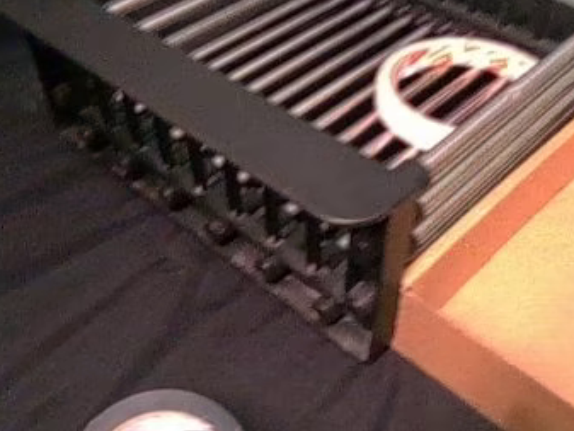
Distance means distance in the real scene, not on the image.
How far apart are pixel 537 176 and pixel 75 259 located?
8.02 inches

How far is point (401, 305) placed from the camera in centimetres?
23.9

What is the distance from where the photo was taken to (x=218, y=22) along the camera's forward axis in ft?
1.293

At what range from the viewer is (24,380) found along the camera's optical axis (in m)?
0.256

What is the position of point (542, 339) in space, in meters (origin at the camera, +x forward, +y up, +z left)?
(0.259, -0.049, -0.101)

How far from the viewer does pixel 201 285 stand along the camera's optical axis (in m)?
0.287

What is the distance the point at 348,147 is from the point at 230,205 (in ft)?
0.284

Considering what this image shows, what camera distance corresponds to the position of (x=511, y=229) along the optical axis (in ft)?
0.961

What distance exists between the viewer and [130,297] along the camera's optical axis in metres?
0.284

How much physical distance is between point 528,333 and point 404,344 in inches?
2.08

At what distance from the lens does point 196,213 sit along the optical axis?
313 mm

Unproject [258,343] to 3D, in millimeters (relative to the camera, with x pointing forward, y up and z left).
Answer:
(264, -51, 11)

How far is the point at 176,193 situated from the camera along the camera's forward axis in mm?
310

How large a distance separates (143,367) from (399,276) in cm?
10.5

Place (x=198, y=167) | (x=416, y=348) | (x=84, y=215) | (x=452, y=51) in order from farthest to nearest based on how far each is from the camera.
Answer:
(x=452, y=51)
(x=84, y=215)
(x=198, y=167)
(x=416, y=348)

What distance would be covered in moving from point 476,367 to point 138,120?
0.192 m

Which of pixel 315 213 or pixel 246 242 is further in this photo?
pixel 246 242

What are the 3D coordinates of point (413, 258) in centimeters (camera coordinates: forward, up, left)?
(24.1, -1.6, -4.6)

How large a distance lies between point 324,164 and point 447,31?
0.789 ft

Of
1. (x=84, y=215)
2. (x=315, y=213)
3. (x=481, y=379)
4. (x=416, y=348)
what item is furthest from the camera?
(x=84, y=215)

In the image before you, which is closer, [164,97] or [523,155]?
[164,97]

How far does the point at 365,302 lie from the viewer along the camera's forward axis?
0.781ft

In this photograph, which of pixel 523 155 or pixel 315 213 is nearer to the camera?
pixel 315 213
